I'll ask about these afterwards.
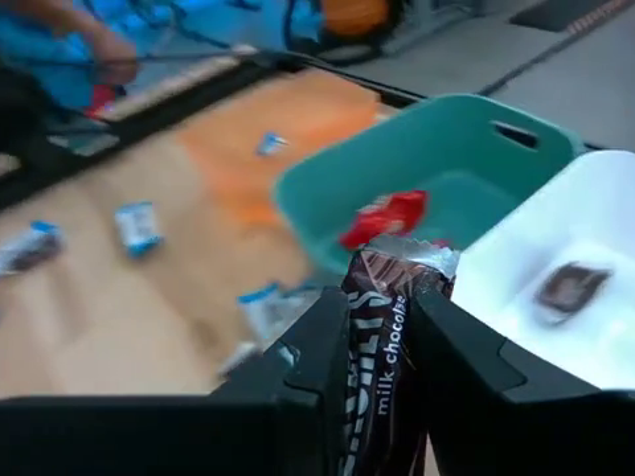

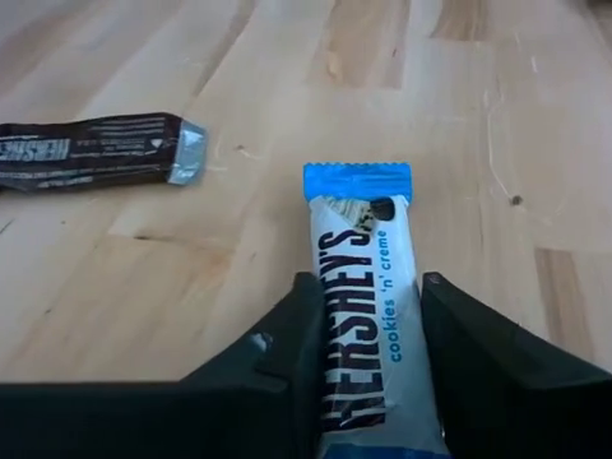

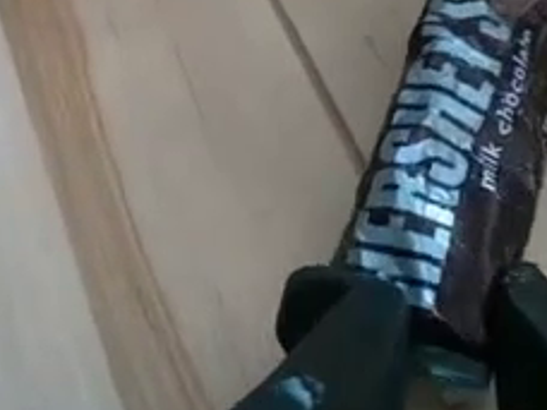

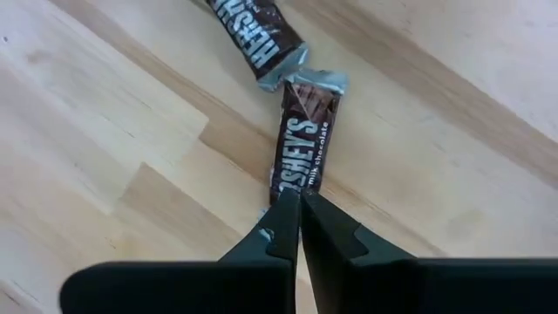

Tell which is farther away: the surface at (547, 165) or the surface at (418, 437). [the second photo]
surface at (547, 165)

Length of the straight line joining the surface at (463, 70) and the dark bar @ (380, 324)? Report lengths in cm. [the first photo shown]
260.7

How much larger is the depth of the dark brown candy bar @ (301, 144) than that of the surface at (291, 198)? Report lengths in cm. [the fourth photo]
3.8

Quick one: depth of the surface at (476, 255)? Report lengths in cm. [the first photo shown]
24.3

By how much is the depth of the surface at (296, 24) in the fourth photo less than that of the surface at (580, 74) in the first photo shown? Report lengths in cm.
194.4

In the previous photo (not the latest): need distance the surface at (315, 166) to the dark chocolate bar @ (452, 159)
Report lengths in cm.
2.5

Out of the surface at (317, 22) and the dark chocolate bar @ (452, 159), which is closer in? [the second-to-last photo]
dark chocolate bar @ (452, 159)

